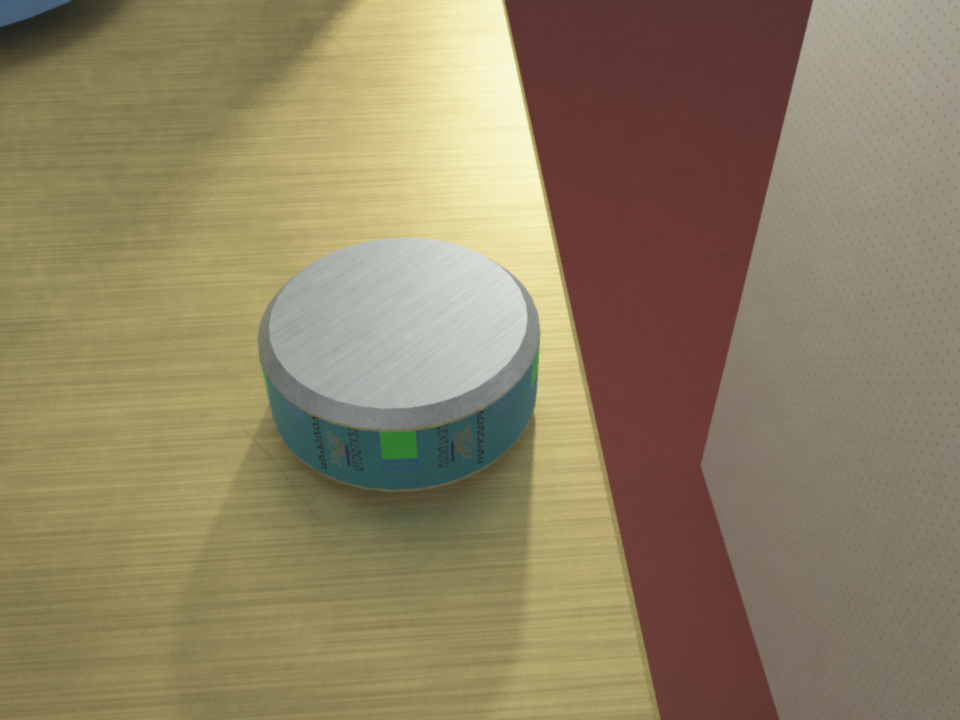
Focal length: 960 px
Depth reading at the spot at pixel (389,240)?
31.5 cm
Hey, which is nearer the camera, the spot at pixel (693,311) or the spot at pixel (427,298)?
the spot at pixel (427,298)
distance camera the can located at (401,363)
27.3 cm
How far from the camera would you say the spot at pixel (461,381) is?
26.8 cm
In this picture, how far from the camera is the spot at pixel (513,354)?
27.5 cm
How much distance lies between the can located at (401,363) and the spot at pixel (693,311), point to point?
137.5 cm
